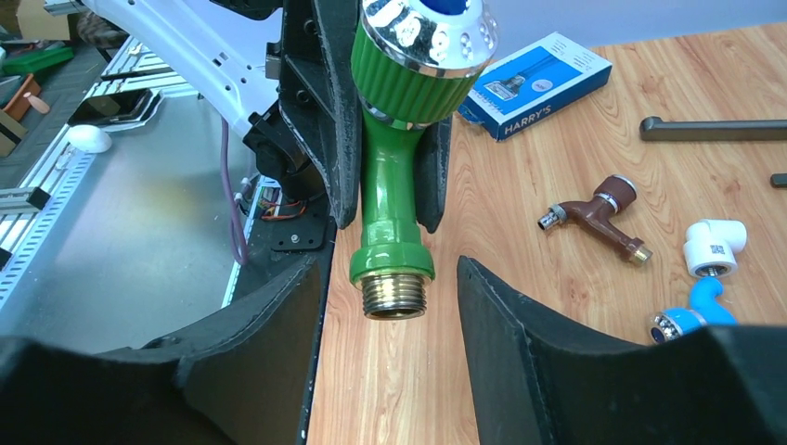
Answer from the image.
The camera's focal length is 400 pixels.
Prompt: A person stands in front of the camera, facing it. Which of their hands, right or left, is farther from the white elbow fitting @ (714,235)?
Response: Right.

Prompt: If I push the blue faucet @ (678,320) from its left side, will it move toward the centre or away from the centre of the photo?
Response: Away from the centre.

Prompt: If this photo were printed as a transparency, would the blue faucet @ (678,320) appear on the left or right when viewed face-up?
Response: Right.

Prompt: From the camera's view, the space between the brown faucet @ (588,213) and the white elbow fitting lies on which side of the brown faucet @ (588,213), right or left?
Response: Right.

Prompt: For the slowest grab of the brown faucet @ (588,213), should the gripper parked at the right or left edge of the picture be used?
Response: Left.

